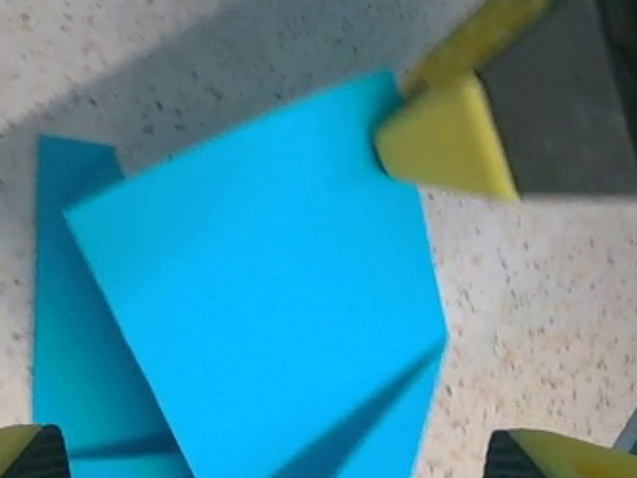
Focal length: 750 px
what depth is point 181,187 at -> About 19.0 cm from the camera.
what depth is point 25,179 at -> About 22.7 cm from the camera.
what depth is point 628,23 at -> About 19.0 cm from the camera.
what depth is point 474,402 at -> About 31.4 cm from the camera.
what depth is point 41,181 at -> About 22.9 cm from the camera.
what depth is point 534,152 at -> About 19.3 cm from the camera.
